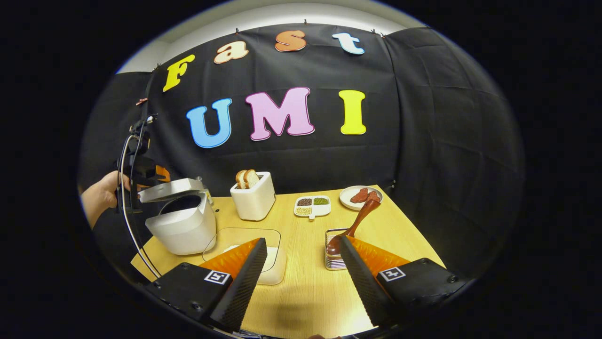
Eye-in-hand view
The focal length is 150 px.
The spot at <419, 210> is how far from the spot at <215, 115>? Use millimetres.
It's about 1429 millimetres.
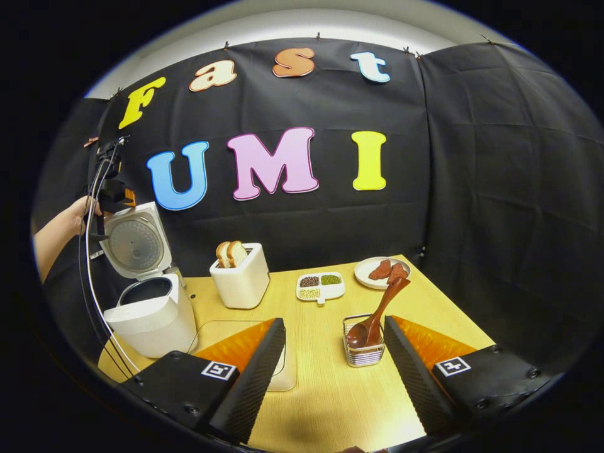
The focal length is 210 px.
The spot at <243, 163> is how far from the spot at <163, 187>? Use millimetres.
It's about 409 millimetres.
